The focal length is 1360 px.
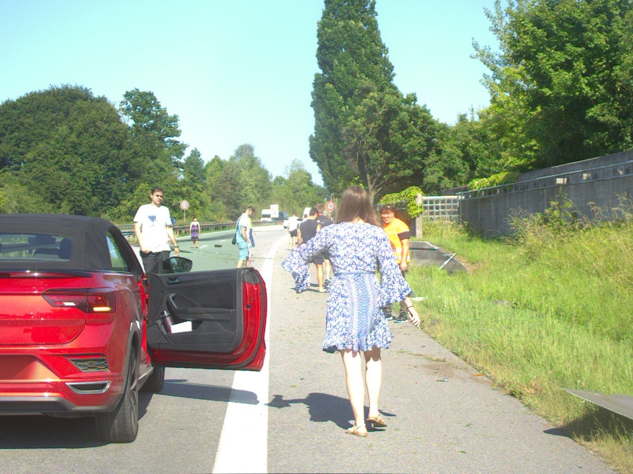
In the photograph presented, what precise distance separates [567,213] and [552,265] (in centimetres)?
405

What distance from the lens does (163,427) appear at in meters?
9.70

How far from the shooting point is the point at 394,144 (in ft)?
186

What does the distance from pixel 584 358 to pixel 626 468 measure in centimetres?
509

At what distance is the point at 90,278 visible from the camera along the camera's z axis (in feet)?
27.6

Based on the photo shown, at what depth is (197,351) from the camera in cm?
1067

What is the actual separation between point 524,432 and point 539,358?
12.9 ft

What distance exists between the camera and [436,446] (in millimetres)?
9122

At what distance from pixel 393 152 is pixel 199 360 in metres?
46.1

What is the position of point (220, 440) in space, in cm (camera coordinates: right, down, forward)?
(-65, 138, 919)

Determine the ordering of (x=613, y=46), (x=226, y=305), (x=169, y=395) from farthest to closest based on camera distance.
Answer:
1. (x=613, y=46)
2. (x=169, y=395)
3. (x=226, y=305)

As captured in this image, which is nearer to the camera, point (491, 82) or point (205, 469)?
point (205, 469)

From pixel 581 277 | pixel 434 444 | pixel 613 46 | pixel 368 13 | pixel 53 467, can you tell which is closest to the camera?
pixel 53 467

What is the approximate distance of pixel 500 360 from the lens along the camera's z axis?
13.5m

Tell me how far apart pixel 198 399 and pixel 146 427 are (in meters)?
1.61

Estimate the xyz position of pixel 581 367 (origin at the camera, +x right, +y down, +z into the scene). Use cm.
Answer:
(216, 106, 1109)

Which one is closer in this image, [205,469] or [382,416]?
[205,469]

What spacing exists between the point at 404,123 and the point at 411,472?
1842 inches

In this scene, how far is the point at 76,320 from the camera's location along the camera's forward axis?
834cm

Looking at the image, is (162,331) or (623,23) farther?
(623,23)

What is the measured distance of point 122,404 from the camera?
849 cm

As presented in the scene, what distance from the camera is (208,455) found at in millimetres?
8693

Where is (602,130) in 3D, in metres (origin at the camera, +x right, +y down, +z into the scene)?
(6.95, -2.58, 33.09)
